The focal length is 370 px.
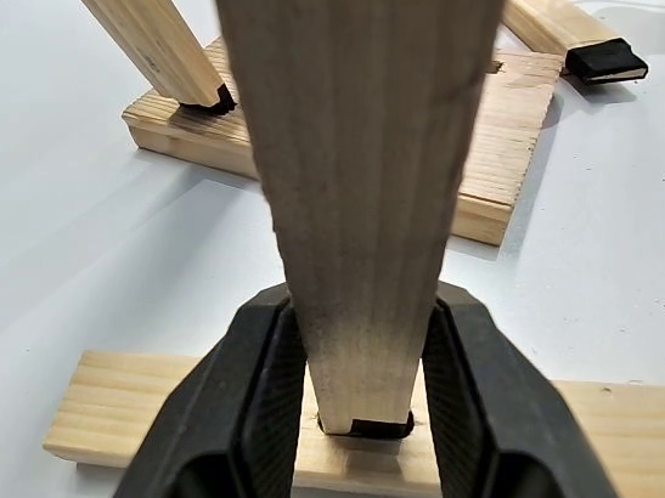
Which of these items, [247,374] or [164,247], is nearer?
[247,374]

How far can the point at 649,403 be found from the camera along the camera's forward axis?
105mm

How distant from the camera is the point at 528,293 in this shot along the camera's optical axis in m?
0.15

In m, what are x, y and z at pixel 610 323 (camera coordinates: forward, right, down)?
(0.136, 0.107, 0.029)

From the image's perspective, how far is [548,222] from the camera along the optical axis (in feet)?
0.55

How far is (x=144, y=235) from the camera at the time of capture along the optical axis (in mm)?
186

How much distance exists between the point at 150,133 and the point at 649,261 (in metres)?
0.26

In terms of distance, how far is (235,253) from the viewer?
0.17m

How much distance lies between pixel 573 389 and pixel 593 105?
0.616 feet

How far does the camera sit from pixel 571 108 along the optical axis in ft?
0.71

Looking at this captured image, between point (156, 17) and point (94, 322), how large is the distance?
13.8 centimetres

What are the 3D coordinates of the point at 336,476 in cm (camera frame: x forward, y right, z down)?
(10.4, 0.1, 6.6)

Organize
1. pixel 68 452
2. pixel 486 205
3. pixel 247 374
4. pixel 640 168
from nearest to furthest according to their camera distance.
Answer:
pixel 247 374 → pixel 68 452 → pixel 486 205 → pixel 640 168

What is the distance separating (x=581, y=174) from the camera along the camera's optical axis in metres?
0.18

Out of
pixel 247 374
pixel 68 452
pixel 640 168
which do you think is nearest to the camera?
pixel 247 374

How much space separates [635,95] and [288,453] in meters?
0.28

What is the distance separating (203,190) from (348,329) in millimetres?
159

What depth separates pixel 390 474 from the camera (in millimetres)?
101

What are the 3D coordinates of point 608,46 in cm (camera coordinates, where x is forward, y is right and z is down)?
(22.8, 17.4, -12.8)

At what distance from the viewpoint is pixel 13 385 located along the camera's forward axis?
14.1cm

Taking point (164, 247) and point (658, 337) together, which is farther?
point (164, 247)

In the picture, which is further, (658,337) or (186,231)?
(186,231)

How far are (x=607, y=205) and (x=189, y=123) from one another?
8.72 inches
